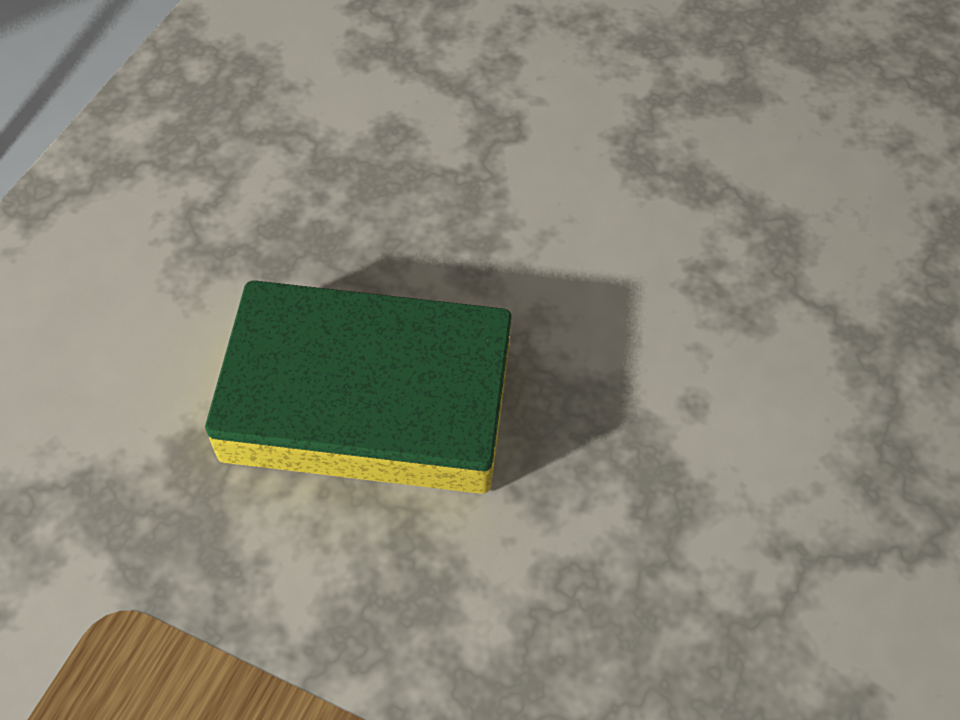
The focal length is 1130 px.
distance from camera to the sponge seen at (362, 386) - 39 cm
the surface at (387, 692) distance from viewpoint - 36 cm
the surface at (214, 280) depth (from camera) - 45 cm
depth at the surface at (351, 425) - 39 cm
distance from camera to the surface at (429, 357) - 40 cm
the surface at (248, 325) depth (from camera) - 41 cm
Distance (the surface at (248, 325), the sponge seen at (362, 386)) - 5 cm
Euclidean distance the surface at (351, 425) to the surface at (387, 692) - 9 cm
